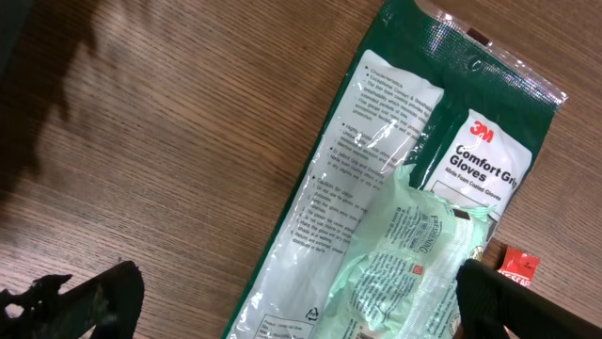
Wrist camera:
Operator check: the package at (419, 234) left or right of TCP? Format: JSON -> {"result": "right"}
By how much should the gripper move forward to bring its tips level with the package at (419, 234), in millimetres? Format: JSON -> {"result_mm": 51}
